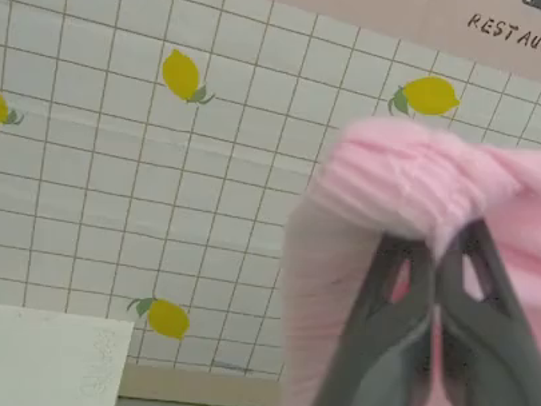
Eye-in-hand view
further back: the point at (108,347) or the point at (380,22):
the point at (108,347)
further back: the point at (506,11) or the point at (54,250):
the point at (54,250)
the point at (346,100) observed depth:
76 cm
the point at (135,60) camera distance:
74 cm
